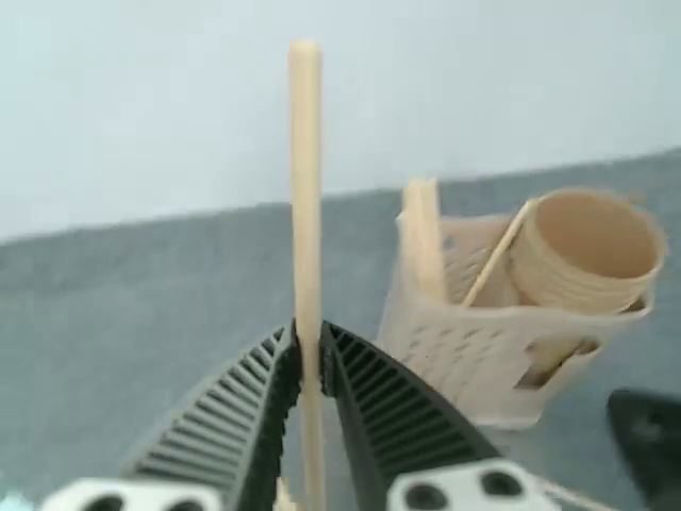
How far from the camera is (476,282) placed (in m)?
0.327

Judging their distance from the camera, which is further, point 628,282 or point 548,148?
point 548,148

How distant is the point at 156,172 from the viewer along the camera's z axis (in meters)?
0.472

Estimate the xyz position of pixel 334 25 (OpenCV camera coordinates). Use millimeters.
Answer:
(-4, -200, 417)

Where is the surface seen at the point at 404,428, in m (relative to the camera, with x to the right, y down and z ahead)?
(0.012, 0.032, 0.090)

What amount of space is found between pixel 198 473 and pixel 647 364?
497 mm

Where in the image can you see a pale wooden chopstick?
[305,192]

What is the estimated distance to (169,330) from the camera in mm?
437

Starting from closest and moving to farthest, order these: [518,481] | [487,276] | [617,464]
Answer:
1. [518,481]
2. [487,276]
3. [617,464]

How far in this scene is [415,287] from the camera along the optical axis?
0.291 meters

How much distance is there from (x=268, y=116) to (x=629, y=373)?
16.40 inches

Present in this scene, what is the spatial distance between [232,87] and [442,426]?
40.5 centimetres

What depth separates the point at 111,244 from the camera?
1.646 ft

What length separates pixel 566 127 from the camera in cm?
59.0

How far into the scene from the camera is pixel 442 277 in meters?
0.312

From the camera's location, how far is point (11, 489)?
0.336 metres

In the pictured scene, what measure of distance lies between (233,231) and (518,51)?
35.1cm
